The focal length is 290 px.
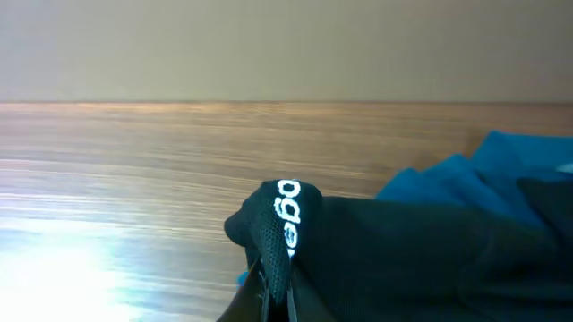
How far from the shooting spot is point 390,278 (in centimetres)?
20.5

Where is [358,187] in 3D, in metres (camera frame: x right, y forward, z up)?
(0.071, 0.276, -0.026)

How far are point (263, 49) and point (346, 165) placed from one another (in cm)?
14.5

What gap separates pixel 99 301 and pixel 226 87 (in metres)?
0.242

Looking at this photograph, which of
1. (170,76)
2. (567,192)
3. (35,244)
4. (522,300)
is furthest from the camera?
(170,76)

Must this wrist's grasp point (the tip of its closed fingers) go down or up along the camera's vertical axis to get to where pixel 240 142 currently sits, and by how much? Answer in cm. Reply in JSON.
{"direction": "up", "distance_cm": 5.4}

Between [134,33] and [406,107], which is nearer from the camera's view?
[134,33]

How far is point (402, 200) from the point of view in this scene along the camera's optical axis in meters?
0.237

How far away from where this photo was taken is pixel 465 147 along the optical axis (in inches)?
11.65

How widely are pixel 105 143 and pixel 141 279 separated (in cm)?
17.6

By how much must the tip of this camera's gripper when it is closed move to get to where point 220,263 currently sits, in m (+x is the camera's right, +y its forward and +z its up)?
(-0.052, 0.146, -0.051)

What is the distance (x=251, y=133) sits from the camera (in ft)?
1.071

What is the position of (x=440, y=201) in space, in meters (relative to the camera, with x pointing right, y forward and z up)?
(0.130, 0.240, -0.035)

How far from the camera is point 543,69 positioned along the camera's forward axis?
0.292 m

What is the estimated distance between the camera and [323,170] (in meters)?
0.290

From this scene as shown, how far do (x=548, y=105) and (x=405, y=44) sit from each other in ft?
0.628

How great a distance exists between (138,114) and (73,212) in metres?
0.136

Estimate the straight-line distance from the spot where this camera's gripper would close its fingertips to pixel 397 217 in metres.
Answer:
0.155

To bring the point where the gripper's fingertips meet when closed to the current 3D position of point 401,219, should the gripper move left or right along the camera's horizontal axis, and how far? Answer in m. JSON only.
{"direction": "right", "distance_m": 0.091}

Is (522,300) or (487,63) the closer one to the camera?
(522,300)

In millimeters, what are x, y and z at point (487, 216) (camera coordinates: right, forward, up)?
(160, 227, -45)

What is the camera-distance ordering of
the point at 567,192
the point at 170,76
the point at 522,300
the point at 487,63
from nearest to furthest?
1. the point at 522,300
2. the point at 567,192
3. the point at 487,63
4. the point at 170,76

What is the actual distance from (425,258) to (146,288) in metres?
0.219

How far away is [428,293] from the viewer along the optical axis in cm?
20.4

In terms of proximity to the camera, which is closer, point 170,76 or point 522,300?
point 522,300

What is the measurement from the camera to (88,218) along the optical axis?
0.275 meters

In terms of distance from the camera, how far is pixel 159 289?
0.232 metres
